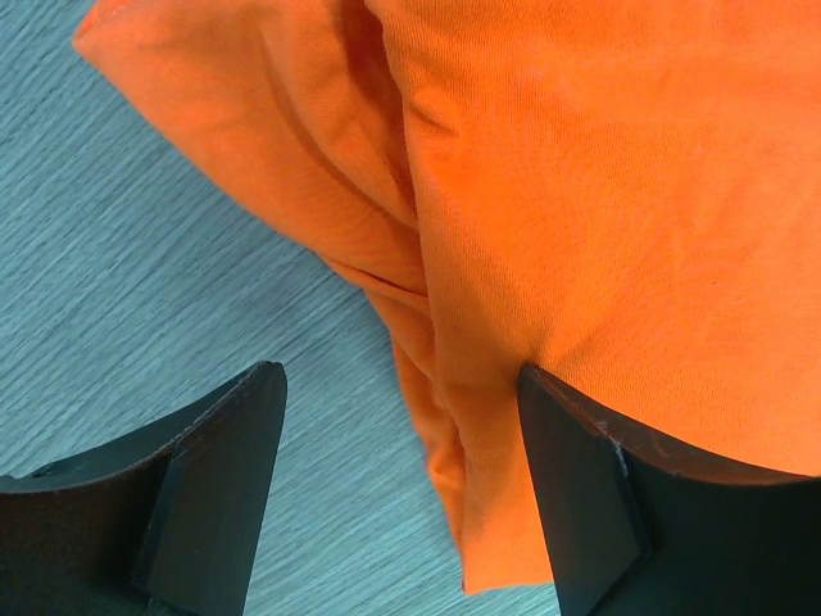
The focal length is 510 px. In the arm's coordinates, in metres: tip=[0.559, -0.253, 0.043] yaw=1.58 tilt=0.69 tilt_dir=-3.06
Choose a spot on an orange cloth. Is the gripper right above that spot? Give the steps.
Orange cloth: at (568, 186)
Where the gripper would land: (402, 363)
Error right in the picture ≈ 0.044 m
Error up in the picture ≈ 0.053 m
Picture right, in the arm's axes = (cos(yaw), sin(yaw)) = (cos(1.58), sin(1.58)) = (-0.009, 1.000)
Picture up, in the arm's axes = (-sin(yaw), cos(yaw)) = (-1.000, -0.009)
Move = error right × picture right + error up × picture up = 0.044 × (-0.009, 1.000) + 0.053 × (-1.000, -0.009) = (-0.053, 0.044) m
Target = tip + move = (0.559, -0.253) + (-0.053, 0.044) = (0.506, -0.209) m
Distance to move = √((-0.053)² + 0.044²) = 0.069 m
Lined up (within 0.02 m)? 0.069 ≥ 0.02, so no
